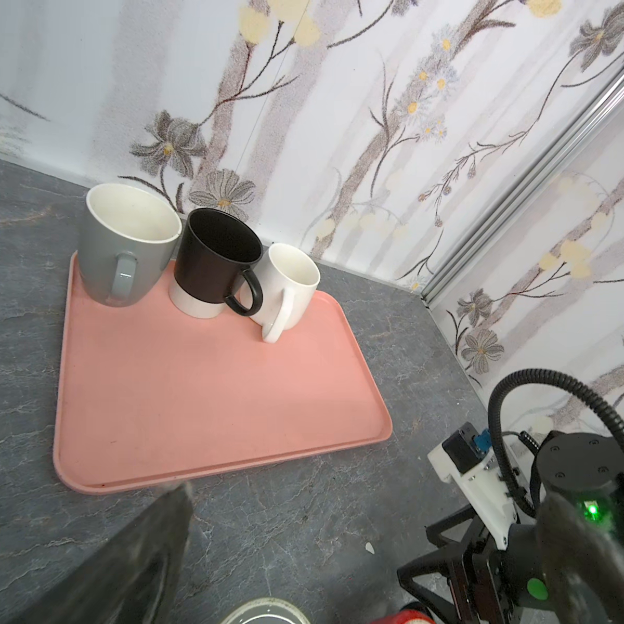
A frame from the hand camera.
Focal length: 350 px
### Scanning the camera image from right to left, does the white mug @ (289, 300) show up earlier than the gripper?
no

### Swiping the white mug @ (289, 300) toward the gripper: right or left, from the camera's view?
right

